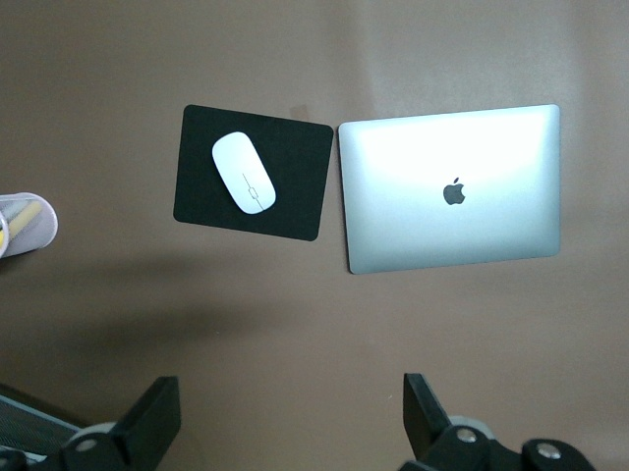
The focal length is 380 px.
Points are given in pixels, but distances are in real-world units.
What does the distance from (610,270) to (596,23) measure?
1.122ft

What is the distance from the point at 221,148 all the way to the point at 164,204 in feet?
0.38

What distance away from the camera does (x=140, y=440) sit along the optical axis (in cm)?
11.7

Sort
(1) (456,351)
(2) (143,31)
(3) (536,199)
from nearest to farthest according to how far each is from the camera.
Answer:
(2) (143,31)
(3) (536,199)
(1) (456,351)

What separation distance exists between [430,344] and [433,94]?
35.9 centimetres

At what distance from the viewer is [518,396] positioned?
22.95 inches

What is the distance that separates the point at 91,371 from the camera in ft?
1.87

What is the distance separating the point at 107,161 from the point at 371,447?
57.9 cm

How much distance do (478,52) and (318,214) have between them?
0.30 meters

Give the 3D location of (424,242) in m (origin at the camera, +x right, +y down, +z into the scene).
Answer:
(0.151, 0.004, 0.539)

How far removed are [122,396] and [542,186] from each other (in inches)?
27.19

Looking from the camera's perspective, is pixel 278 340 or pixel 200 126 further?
pixel 278 340

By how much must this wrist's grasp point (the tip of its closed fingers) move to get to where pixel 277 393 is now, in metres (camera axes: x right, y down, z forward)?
(-0.050, 0.173, 0.414)

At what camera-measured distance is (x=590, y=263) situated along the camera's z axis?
55.2 centimetres

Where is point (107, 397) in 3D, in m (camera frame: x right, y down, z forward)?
(-0.321, 0.242, 0.577)

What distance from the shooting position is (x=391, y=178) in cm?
52.5

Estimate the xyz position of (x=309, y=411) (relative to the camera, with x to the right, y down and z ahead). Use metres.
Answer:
(-0.013, 0.265, 0.584)

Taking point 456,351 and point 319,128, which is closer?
point 319,128

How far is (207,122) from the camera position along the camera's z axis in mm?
516

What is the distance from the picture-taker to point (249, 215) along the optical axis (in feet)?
1.76

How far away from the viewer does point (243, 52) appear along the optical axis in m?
0.50

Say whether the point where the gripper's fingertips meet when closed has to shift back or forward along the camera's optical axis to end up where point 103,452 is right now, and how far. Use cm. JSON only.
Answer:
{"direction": "back", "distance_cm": 6.5}

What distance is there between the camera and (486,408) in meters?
0.58

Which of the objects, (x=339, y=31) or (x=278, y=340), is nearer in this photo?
(x=339, y=31)

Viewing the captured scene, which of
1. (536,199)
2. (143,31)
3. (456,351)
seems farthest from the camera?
(456,351)

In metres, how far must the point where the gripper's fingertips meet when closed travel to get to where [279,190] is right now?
0.39

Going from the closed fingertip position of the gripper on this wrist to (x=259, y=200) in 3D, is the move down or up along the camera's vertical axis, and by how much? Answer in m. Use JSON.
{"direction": "up", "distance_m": 0.115}
